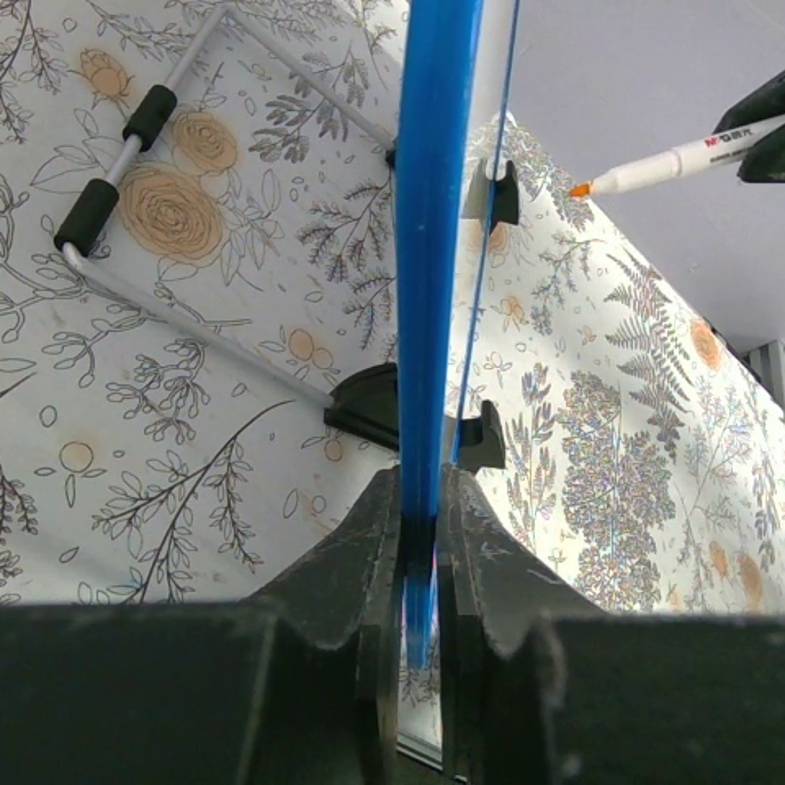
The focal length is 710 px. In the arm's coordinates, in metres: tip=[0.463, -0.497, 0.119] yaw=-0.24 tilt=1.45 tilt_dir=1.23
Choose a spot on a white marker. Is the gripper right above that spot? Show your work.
White marker: pixel (717, 151)
Where the gripper would land: (221, 586)
Offset right in the picture ≈ 0.072 m
Offset up in the picture ≈ 0.117 m
Picture right, in the arm's axes = (cos(yaw), sin(yaw)) = (cos(-0.24), sin(-0.24)) = (0.971, -0.238)
Picture up, in the arm's axes = (-sin(yaw), cos(yaw)) = (0.238, 0.971)
Move = offset right * picture right + offset up * picture up = 0.072 * (0.971, -0.238) + 0.117 * (0.238, 0.971) = (0.098, 0.096) m
Goal = tip + move = (0.463, -0.497) + (0.098, 0.096) = (0.561, -0.401) m
Distance to move = sqrt(0.098^2 + 0.096^2) = 0.137 m
Lined up (within 0.02 m)? 0.137 >= 0.02, so no
